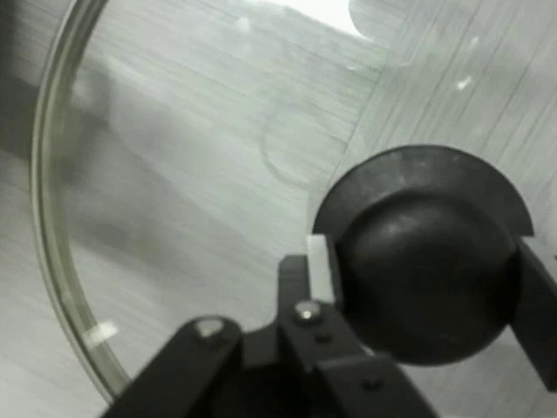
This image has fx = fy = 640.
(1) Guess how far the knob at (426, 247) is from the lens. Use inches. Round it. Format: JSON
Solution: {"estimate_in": 6}
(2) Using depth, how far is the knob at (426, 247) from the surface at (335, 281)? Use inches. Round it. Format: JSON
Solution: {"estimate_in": 1}
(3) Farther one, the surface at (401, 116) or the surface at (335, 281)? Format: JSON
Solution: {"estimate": "surface at (401, 116)"}
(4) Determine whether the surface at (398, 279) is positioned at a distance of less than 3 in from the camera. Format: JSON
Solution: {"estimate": false}
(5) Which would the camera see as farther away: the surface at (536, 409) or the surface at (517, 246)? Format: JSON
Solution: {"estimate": "surface at (536, 409)"}
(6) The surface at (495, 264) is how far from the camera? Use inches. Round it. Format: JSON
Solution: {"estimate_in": 6}
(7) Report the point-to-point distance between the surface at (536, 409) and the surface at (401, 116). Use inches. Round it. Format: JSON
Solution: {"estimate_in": 6}
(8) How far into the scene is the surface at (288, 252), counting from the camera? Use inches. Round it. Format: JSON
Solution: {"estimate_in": 12}
